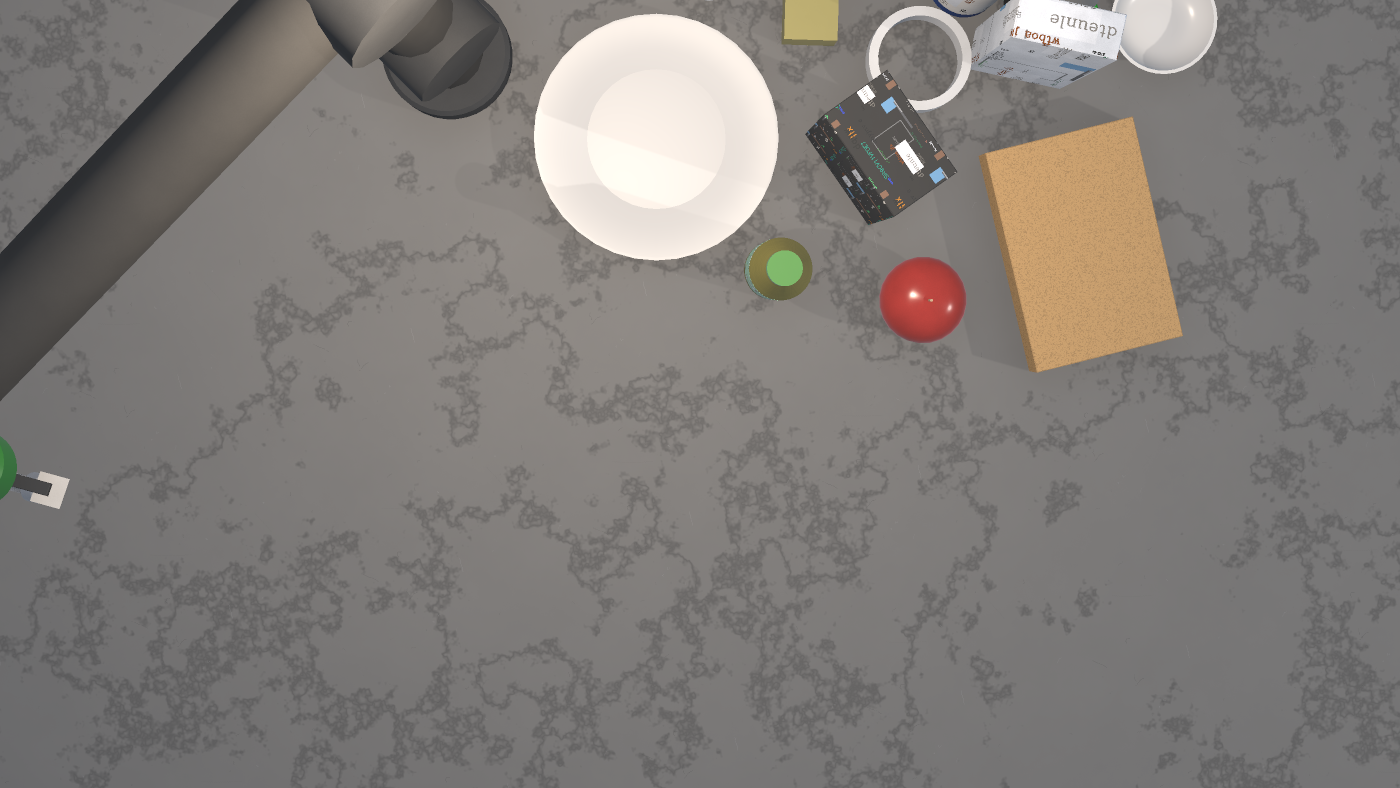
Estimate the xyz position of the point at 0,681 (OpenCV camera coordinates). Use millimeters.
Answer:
(-643, 264, 1472)

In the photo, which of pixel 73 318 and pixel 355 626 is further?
pixel 355 626

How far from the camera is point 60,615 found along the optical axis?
1.469m

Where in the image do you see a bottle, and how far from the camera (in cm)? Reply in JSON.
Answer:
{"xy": [778, 269], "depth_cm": 133.9}

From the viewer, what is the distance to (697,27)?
4.704 feet

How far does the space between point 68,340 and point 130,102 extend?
8.77 inches

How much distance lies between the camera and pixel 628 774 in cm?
149.4

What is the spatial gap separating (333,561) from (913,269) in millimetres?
591

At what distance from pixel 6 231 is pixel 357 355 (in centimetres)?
33.3

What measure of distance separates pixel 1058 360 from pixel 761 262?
0.297 metres

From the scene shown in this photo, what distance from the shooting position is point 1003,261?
1.472 m

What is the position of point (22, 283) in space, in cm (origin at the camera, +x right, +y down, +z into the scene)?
(-44.0, -7.2, 103.9)

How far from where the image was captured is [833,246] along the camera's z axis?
146.8 centimetres

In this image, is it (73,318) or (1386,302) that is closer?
(73,318)

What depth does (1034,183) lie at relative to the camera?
4.717ft

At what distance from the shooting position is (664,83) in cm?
145.1

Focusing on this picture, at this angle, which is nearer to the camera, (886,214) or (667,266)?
(886,214)

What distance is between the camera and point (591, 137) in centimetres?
145.2
